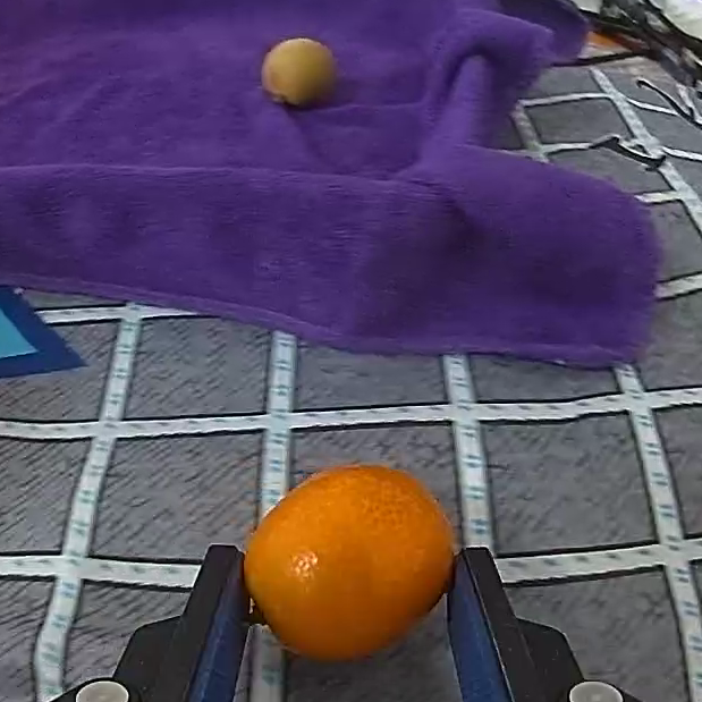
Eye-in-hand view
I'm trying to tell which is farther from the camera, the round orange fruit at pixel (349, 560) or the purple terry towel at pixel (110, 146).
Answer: purple terry towel
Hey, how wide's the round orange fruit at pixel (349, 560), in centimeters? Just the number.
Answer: 3.4
